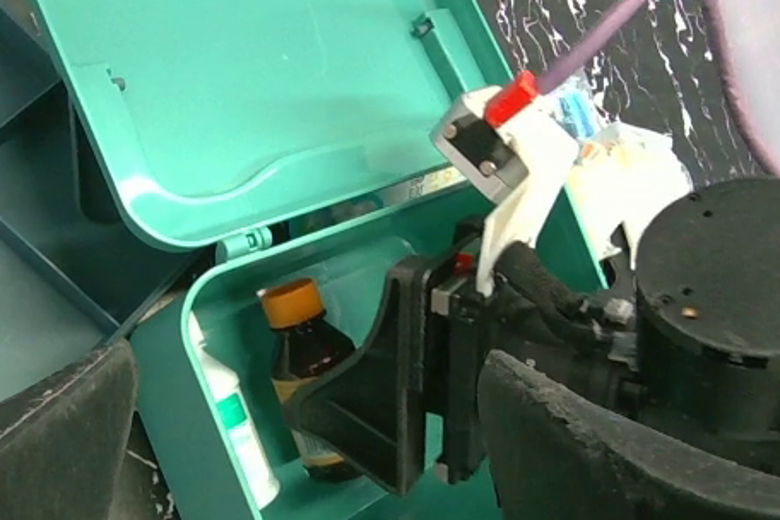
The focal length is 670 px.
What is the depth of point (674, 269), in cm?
17.6
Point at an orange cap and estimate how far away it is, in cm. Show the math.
Location: (295, 301)
Edges: (265, 313), (318, 295)
Span in the image = √((318 − 265)² + (313 − 295)²) = 56 px
Physical span ≈ 2.8 cm
Distance = focal length × physical span / span in the image = 670 × 2.8 / 56 = 33.5 cm
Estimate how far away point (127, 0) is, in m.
0.28
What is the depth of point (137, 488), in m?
0.33
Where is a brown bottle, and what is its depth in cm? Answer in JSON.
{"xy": [313, 348], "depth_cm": 32.5}
